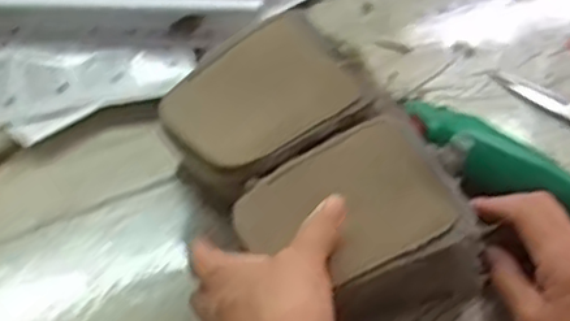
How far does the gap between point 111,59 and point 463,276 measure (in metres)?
0.317

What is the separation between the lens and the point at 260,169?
0.512 m

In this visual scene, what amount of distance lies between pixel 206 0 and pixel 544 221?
300mm

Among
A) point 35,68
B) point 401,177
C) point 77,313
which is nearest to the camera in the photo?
point 401,177

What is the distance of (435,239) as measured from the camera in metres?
0.476

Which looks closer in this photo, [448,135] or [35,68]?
[448,135]

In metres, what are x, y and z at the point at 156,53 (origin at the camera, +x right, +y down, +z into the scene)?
(-0.100, -0.084, 0.648)

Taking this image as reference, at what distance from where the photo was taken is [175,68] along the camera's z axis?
0.642 metres

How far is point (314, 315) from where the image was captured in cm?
40.4

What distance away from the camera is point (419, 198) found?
0.484 meters

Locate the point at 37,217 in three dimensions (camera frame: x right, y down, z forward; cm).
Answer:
(-17.1, 3.9, 59.5)

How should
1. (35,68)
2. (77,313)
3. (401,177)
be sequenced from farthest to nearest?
(35,68)
(77,313)
(401,177)

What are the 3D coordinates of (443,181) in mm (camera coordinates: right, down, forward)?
(97, 13, 497)

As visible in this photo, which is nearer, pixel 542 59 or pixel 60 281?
pixel 60 281

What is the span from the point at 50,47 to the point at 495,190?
1.161ft

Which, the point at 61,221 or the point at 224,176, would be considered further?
the point at 61,221

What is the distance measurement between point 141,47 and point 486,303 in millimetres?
330

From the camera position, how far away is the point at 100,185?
1.989 feet

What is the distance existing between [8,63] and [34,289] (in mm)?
184

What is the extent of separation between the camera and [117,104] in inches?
24.99

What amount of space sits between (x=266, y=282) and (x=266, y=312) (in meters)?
0.019

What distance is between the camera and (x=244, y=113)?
527 mm

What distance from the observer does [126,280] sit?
566 mm
